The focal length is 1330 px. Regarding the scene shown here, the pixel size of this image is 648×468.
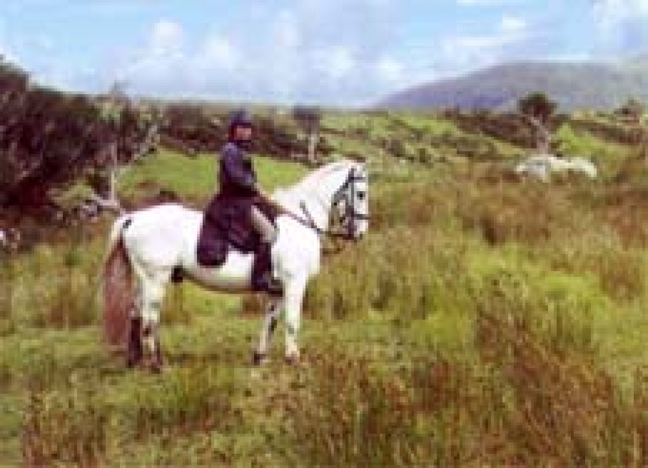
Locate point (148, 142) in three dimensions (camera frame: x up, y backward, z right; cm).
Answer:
(220, -3212, -424)

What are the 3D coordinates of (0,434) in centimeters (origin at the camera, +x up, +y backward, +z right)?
(-145, -961, -234)

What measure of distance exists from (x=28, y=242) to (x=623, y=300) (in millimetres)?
13675

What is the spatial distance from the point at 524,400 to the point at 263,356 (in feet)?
15.0

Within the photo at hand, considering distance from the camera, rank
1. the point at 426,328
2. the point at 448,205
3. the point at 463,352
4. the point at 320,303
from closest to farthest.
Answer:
the point at 463,352 < the point at 426,328 < the point at 320,303 < the point at 448,205

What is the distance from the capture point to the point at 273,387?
414 inches

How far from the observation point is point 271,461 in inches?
338

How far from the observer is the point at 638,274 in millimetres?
14664

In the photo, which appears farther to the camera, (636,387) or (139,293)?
(139,293)

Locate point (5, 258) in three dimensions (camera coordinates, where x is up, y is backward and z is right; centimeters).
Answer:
(-42, -2214, -531)

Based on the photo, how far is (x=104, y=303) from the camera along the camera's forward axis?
1218cm

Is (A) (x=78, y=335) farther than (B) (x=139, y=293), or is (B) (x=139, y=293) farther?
(A) (x=78, y=335)

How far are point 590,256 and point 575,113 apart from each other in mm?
44798

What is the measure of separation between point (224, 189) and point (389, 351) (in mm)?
2164

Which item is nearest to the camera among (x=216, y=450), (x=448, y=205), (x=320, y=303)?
(x=216, y=450)

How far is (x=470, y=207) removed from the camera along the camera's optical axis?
859 inches

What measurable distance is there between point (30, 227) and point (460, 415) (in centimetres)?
1939

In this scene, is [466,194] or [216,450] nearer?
[216,450]

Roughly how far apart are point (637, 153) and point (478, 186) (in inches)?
214

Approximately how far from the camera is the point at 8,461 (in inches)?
349

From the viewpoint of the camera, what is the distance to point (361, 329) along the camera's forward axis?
13539 millimetres

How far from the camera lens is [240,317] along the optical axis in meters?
15.1

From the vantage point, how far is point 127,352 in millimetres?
12047
